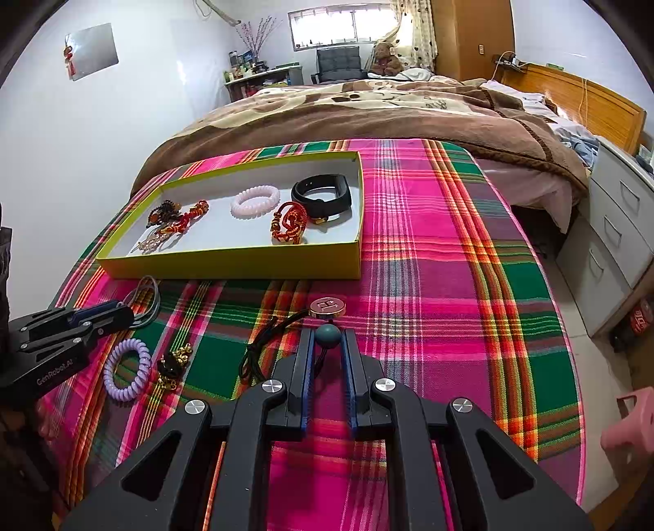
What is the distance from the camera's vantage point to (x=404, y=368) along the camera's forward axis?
0.123 m

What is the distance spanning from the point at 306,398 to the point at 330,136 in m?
0.685

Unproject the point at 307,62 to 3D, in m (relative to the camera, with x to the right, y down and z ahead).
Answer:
(-0.197, -2.341, 2.039)

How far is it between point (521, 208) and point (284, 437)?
0.840 metres

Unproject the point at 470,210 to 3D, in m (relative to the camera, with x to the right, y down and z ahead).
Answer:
(0.137, -0.060, 0.204)

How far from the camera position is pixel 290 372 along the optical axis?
3.37 inches

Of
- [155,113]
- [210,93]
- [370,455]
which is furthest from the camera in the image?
[210,93]

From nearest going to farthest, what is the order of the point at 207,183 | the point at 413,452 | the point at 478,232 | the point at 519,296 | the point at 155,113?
the point at 413,452, the point at 519,296, the point at 478,232, the point at 207,183, the point at 155,113

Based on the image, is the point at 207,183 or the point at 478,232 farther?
the point at 207,183

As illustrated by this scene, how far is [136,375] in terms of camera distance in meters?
0.133

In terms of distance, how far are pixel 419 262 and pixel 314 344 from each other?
10.3 cm

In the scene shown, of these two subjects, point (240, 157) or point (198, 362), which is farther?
point (240, 157)

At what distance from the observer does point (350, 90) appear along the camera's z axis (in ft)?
3.540

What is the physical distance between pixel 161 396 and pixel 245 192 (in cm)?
21.9

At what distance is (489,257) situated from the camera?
163 millimetres

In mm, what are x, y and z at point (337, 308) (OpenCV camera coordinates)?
(7, 18, 133)

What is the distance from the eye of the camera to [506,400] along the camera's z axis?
97mm

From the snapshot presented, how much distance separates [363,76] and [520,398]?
8.978 ft

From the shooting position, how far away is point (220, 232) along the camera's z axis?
0.745 ft

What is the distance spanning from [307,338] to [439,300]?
9.0cm

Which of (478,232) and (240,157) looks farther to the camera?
(240,157)

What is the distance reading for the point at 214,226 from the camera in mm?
237

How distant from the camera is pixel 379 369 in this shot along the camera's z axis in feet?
0.285
